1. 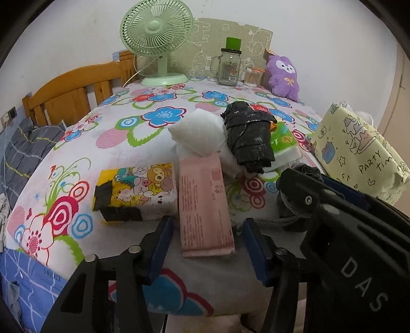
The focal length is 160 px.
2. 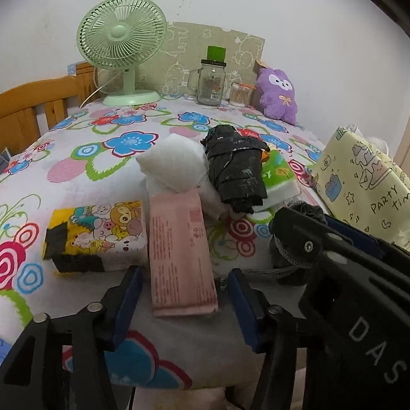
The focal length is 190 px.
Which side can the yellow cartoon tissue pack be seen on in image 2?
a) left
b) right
a)

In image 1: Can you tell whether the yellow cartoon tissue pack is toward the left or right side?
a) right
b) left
b)

